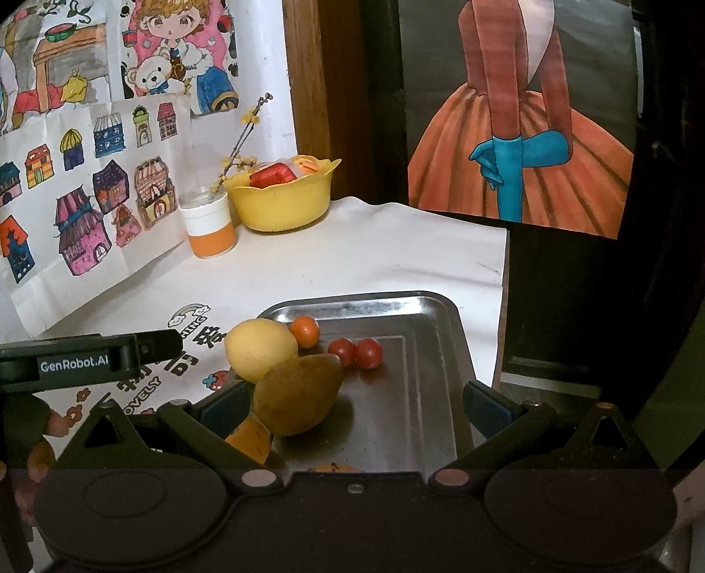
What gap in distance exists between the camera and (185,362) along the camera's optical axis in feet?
0.99

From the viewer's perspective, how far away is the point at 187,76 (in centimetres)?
40.5

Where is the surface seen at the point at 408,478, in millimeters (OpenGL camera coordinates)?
(10, -33, -55)

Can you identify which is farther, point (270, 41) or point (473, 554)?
point (270, 41)

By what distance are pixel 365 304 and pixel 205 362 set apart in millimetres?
175

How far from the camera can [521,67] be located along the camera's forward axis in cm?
53.9

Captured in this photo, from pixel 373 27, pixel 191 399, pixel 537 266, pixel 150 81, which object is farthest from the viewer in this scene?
pixel 537 266

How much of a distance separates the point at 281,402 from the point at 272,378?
1.8 cm

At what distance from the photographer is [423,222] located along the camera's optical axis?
555 mm

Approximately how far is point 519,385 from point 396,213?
78.7 cm

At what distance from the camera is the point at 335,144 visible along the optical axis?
2.086 ft

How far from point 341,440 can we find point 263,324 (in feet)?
0.36

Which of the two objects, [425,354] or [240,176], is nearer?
[425,354]

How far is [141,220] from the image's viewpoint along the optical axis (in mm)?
406

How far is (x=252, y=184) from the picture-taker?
22.33 inches

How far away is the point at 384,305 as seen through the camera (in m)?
0.34

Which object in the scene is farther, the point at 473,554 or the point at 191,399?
the point at 191,399

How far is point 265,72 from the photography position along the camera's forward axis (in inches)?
21.91

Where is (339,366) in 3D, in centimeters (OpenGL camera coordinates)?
(-1.2, -4.6, -24.2)

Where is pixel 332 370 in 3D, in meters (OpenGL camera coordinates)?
(-0.016, -0.047, -0.232)

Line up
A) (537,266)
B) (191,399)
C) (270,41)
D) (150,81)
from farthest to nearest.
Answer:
1. (537,266)
2. (270,41)
3. (150,81)
4. (191,399)

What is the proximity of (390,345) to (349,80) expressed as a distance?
2.077ft

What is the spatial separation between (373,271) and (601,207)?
26.82 inches
